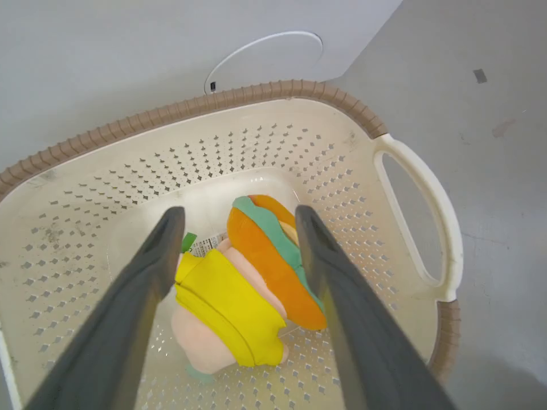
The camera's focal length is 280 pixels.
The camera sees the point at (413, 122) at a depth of 38 cm.
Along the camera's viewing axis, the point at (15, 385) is 16 cm out.
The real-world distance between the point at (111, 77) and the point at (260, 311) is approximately 22 cm.
